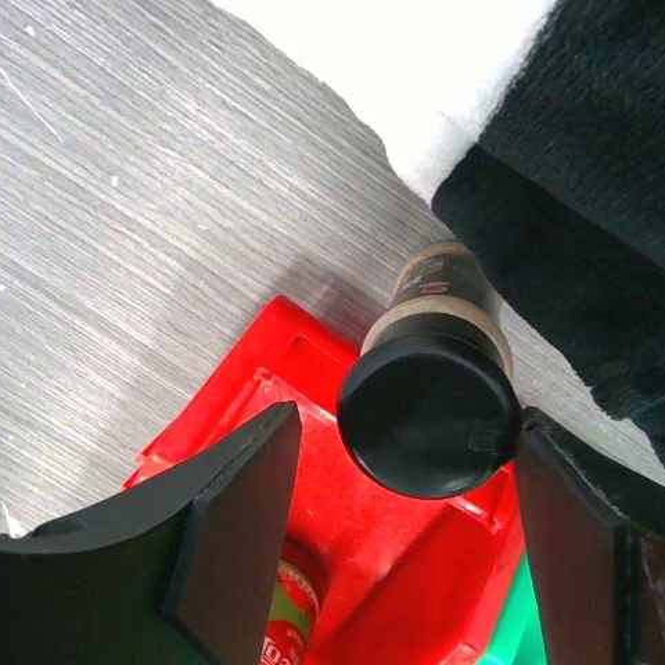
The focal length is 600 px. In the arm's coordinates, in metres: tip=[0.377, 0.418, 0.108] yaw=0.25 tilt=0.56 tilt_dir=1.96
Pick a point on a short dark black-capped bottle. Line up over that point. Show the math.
Short dark black-capped bottle: at (430, 409)
Spot straight below the gripper: (400, 412)
Offset right in the picture ≈ 0.008 m
Offset up in the picture ≈ 0.007 m
Picture right, in the arm's axes = (cos(yaw), sin(yaw)) = (cos(0.25), sin(0.25)) = (0.969, 0.247)
Picture up, in the arm's axes = (-sin(yaw), cos(yaw)) = (-0.247, 0.969)
Move = offset right · picture right + offset up · picture up = 0.008 · (0.969, 0.247) + 0.007 · (-0.247, 0.969) = (0.006, 0.009) m
Goal = tip + move = (0.377, 0.418) + (0.006, 0.009) = (0.383, 0.427) m
Length of the move = √(0.006² + 0.009²) = 0.011 m
Lined up before moving (within 0.02 m)? 0.011 < 0.02, so yes
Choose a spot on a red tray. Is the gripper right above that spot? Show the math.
Red tray: at (417, 557)
Spot straight below the gripper: (400, 412)
Offset right in the picture ≈ -0.002 m
Offset up in the picture ≈ -0.108 m
Picture right, in the arm's axes = (cos(yaw), sin(yaw)) = (cos(0.25), sin(0.25)) = (0.969, 0.247)
Picture up, in the arm's axes = (-sin(yaw), cos(yaw)) = (-0.247, 0.969)
Move = offset right · picture right + offset up · picture up = -0.002 · (0.969, 0.247) + (-0.108) · (-0.247, 0.969) = (0.025, -0.105) m
Goal = tip + move = (0.377, 0.418) + (0.025, -0.105) = (0.402, 0.313) m
Length of the move = √(0.025² + (-0.105)²) = 0.108 m
Lined up (within 0.02 m)? 0.108 ≥ 0.02, so no
